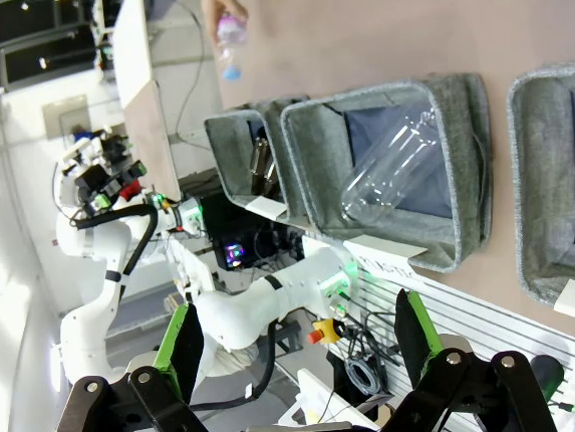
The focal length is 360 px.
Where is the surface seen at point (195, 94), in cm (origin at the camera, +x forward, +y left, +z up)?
(211.5, 56.3, 74.2)

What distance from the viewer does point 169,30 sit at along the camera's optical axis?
1.993 meters

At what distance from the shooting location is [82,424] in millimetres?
72

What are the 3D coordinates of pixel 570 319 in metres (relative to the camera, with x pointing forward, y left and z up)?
(0.341, -0.348, -0.125)

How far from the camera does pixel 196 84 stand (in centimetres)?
211.2

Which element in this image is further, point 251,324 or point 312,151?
point 251,324

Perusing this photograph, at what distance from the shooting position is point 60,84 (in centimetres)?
414.6

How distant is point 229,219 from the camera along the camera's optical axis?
2115 mm

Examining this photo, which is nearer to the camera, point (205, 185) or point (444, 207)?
point (444, 207)

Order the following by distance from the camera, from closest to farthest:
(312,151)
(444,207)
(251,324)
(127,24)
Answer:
(444,207) < (312,151) < (251,324) < (127,24)

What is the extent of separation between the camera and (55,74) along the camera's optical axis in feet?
13.373

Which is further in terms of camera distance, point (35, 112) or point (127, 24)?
point (35, 112)

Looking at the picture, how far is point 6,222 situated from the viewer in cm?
403.7

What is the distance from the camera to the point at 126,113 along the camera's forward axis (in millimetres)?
2583

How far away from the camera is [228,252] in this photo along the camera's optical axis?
2.443 meters

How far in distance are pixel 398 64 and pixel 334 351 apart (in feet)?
3.042

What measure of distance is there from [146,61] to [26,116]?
12.160ft

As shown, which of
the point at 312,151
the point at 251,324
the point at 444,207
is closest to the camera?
the point at 444,207

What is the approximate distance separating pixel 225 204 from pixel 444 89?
69.30 inches

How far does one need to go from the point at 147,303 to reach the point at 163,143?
11.196 ft

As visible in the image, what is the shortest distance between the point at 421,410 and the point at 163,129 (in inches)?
75.74

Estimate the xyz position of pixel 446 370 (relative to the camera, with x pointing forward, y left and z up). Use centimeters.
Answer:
(9.0, -4.4, -4.3)

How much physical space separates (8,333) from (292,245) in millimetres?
3737
